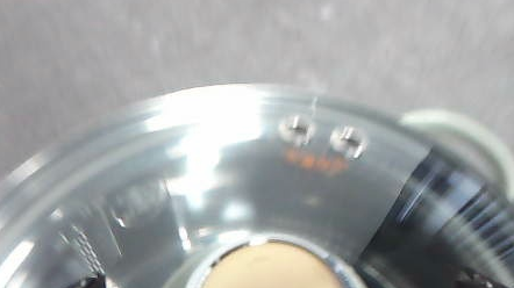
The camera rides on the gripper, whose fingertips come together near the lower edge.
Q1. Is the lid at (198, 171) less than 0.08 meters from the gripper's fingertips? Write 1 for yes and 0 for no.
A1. 0

